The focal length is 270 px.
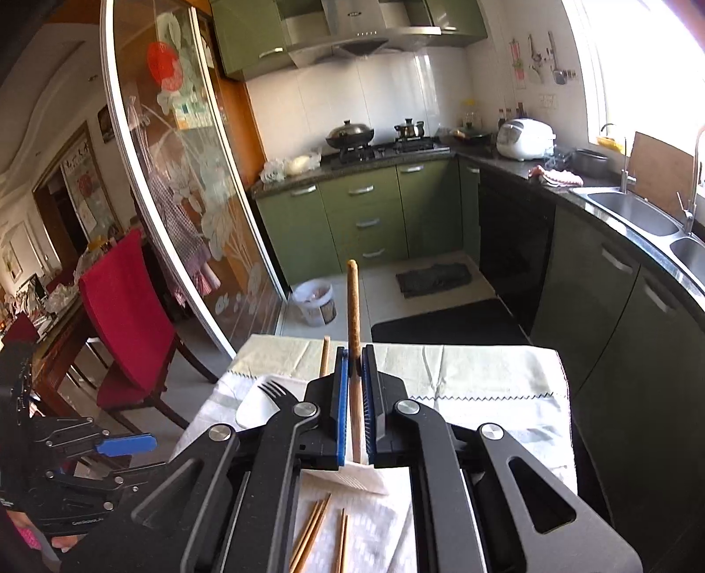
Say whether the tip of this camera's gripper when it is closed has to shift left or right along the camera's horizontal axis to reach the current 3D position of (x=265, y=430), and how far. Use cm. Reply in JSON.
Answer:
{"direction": "left", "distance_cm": 2.6}

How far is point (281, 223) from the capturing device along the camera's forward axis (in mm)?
1625

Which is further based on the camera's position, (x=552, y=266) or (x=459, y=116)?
(x=459, y=116)

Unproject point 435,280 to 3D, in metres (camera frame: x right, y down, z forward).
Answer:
(0.546, -0.065, 1.687)

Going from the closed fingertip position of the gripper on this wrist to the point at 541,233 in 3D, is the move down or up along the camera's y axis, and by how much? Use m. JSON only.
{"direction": "up", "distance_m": 0.253}

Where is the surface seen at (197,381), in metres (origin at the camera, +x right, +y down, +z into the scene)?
(-0.955, 0.561, 1.434)

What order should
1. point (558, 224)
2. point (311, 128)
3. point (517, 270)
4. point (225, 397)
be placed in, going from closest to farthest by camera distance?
point (225, 397) → point (558, 224) → point (517, 270) → point (311, 128)

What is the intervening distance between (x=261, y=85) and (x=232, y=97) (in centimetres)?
32.7

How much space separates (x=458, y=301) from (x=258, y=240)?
49.26 inches

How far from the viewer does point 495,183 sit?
1.060 m

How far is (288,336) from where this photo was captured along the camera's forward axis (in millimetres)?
1606

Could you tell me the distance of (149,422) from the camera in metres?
1.182

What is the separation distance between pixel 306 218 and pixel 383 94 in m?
1.123

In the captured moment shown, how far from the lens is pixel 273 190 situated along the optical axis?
4.887 ft

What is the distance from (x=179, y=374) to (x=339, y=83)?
2328 mm

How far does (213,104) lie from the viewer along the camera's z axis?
1.071 metres

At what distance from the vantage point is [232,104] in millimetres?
1327

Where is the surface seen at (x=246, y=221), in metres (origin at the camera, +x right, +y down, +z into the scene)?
(-0.599, -0.403, 1.458)

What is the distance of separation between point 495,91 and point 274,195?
5.529 ft

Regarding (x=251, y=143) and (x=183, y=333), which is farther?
(x=183, y=333)

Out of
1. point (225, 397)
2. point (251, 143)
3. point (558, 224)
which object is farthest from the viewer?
point (251, 143)

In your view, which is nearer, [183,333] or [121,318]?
[121,318]

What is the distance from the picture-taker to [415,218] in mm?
1648

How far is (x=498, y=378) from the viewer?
348 mm

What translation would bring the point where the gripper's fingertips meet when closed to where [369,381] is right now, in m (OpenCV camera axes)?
(0.006, -0.004, -0.035)

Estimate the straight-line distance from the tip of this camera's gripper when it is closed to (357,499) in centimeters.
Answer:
25.3

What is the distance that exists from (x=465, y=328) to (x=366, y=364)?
53.88 inches
